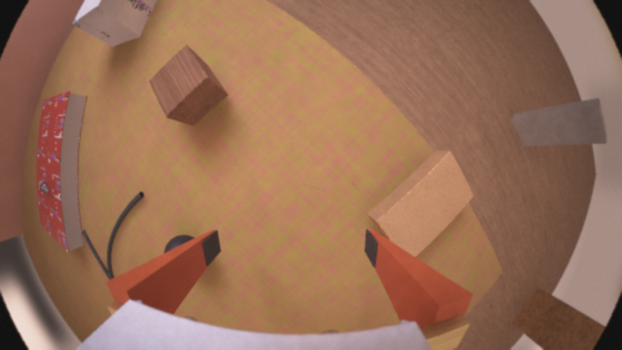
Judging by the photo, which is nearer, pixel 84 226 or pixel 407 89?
pixel 84 226

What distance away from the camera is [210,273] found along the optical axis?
0.167m

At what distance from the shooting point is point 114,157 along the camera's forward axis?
157 millimetres

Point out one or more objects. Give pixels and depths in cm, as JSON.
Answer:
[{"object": "box", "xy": [423, 203], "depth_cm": 14.2}, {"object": "cube", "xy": [187, 87], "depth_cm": 11.6}]

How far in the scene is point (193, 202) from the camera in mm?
162

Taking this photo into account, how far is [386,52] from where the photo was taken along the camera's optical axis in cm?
100.2

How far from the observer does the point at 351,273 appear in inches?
6.66

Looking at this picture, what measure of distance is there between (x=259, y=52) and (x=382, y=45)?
116.7 cm

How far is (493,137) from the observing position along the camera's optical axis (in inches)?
41.25

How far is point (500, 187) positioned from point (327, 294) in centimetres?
165.3

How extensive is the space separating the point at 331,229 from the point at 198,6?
27.2cm

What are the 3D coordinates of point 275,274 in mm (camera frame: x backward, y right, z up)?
(-168, -32, -89)

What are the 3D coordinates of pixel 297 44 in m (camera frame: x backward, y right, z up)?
(-0.156, -0.012, 0.115)

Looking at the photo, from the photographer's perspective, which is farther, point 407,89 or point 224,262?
point 407,89

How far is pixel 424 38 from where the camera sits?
0.998 metres

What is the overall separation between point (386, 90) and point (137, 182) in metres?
1.143

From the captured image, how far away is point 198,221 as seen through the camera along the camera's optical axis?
0.163m
